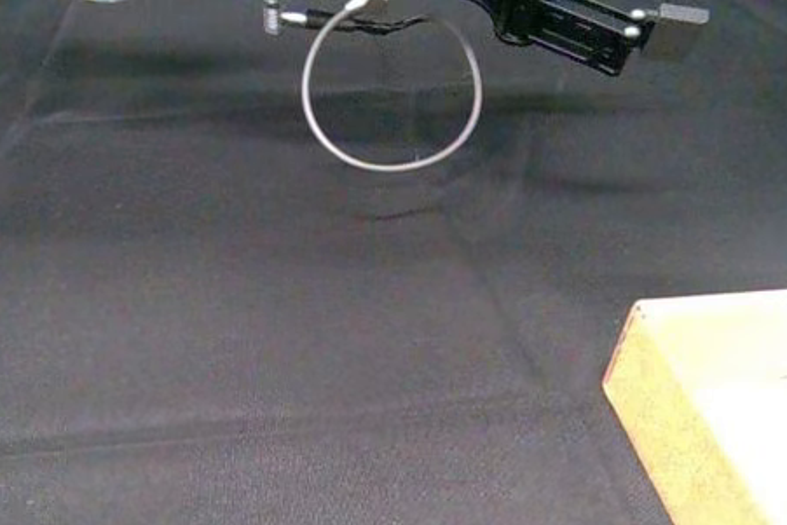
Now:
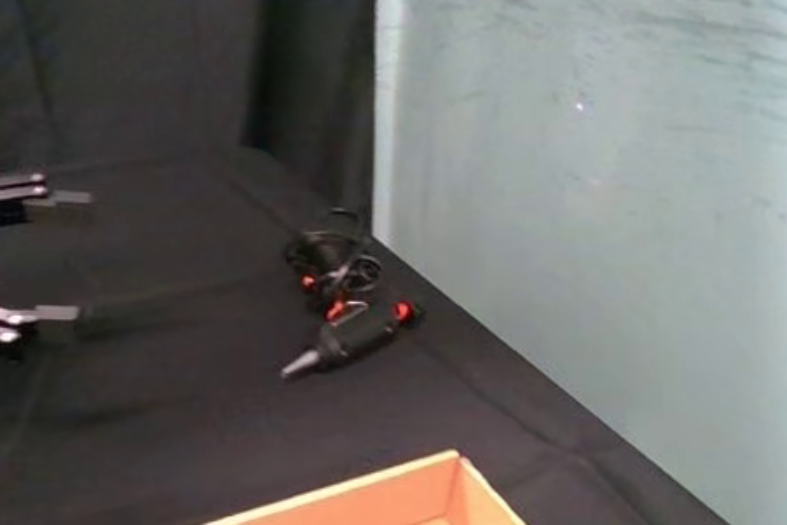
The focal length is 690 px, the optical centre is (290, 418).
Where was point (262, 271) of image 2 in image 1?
[754, 69]
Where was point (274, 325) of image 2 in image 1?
[786, 126]
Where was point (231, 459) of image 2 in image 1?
[773, 251]
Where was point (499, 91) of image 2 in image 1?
out of view
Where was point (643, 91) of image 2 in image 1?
out of view
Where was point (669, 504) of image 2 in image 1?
out of view
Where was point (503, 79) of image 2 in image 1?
out of view
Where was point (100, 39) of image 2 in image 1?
out of view
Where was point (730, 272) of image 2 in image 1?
out of view
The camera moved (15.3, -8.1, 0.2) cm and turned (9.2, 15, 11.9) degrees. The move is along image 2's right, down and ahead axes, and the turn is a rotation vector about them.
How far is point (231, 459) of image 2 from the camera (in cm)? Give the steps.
In image 1: (773, 251)
Lens distortion: small
Corrected for the turn = (773, 251) rotated by (-9.2, -15, -11.9) degrees = (506, 314)
Disparity in x = 506 - 231 = 275 px
Pixels from centre = 506 - 290 = 216 px
Depth = (focal length * move right - pixels from centre * move ahead) / disparity = (690 * 15.3 - 216 * 0.2) / 275 = (10557 - 43.2) / 275 = 10513.8 / 275 = 38.2 cm
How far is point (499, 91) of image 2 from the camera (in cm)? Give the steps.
In image 1: out of view, so can't triangulate
Estimated depth ~ 79.7 cm
